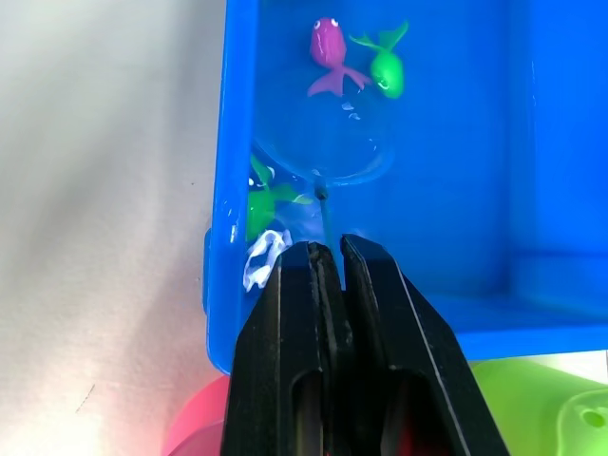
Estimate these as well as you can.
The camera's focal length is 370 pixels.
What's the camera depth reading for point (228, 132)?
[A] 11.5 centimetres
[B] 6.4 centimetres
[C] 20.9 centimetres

[A]

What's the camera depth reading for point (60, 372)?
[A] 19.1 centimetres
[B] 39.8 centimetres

[A]

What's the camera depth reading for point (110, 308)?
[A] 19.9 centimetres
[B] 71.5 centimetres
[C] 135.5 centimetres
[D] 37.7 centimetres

[A]

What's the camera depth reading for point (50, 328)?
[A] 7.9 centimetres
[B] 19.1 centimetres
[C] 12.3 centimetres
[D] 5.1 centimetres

[B]

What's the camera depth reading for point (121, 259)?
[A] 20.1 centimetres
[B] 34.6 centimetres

[A]

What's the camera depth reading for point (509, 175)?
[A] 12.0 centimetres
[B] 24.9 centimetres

[B]

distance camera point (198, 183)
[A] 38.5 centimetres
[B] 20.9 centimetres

[B]

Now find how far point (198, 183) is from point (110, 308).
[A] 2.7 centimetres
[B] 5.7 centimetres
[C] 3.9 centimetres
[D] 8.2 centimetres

[D]

